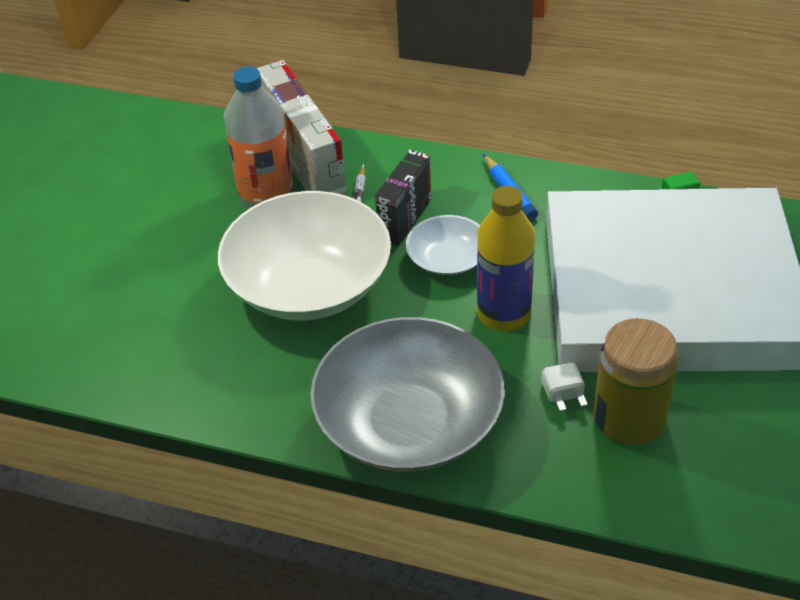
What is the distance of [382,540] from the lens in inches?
76.17

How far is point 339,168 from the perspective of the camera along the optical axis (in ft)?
4.574

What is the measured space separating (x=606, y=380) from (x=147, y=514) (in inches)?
17.46

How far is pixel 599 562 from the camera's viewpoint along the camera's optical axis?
6.201 ft

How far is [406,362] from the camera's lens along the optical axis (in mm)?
1241

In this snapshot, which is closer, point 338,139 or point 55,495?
point 55,495

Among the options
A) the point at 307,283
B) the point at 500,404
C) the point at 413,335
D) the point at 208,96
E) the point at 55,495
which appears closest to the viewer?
the point at 55,495

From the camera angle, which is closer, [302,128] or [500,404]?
[500,404]

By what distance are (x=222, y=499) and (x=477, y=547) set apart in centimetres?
43.1

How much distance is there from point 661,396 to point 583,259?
0.218 metres

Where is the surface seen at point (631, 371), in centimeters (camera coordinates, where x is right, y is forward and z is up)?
(21.0, 109.2, -6.5)

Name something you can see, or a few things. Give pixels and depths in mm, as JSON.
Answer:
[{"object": "box", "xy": [677, 274], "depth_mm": 1264}]

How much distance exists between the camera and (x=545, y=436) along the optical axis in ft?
3.878

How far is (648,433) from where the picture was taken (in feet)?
3.784

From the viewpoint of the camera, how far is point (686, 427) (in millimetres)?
1182

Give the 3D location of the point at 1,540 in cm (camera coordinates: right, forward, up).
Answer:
(-33.5, 101.3, -20.2)

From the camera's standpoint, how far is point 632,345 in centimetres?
110.7

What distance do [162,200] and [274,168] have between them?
0.521ft
